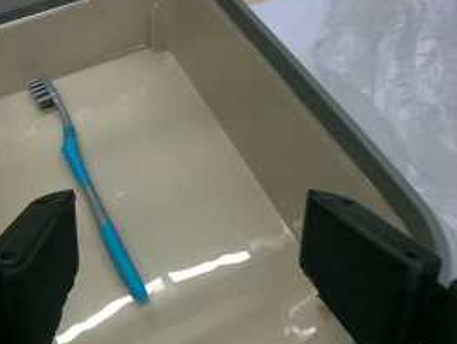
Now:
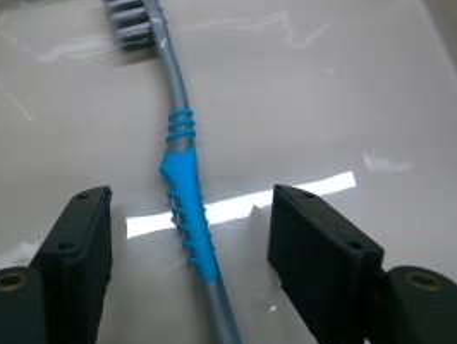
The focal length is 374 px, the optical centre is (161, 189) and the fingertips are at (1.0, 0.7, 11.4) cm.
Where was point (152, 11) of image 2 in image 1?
[50, 89]
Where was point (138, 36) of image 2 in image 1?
[46, 101]
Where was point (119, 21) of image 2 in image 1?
[36, 97]
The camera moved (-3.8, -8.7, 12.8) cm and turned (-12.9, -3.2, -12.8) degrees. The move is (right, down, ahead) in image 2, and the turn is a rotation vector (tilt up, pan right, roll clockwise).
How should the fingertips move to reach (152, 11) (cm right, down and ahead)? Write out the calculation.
In image 1: (50, 89)
Lens distortion: small
Corrected for the turn = (50, 89) rotated by (12.9, 3.2, 12.8) degrees = (99, -29)
Shift in x = 99 - 152 = -53 px
Pixels from centre = 99 - 161 = -62 px
Depth = (focal length * move right - pixels from centre * move ahead) / shift = (374 * (-3.8) - (-62) * 12.8) / (-53) = (-1421.2 - (-793.6)) / (-53) = -627.6 / (-53) = 11.8 cm
Right of the camera = (x - centre x) * depth / focal length = (152 - 161) * 11.8 / 374 = -0.3 cm
Down from the camera = (y - centre y) * depth / focal length = (11 - 189) * 11.8 / 374 = -5.6 cm
Offset = (right, down, depth) - fingertips = (-0.3, -5.6, 11.8) - (1.0, 0.7, 11.4) = (-1.3, -6.3, 0.4) cm
Between the fingers? no
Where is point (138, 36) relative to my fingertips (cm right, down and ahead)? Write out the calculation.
In image 1: (46, 101)
Lens distortion: small
Corrected for the turn = (46, 101) rotated by (12.9, 3.2, 12.8) degrees = (93, -16)
Shift in y = -16 - 36 = -52 px
Pixels from centre = -16 - 189 = -205 px
Depth = (focal length * move down - pixels from centre * move ahead) / shift = (374 * (-8.7) - (-205) * 12.8) / (-52) = (-3253.8 - (-2624)) / (-52) = -629.8 / (-52) = 12.1 cm
Right of the camera = (x - centre x) * depth / focal length = (138 - 161) * 12.1 / 374 = -0.7 cm
Down from the camera = (y - centre y) * depth / focal length = (36 - 189) * 12.1 / 374 = -5.0 cm
Offset = (right, down, depth) - fingertips = (-0.7, -5.0, 12.1) - (1.0, 0.7, 11.4) = (-1.7, -5.7, 0.7) cm
Between the fingers? no
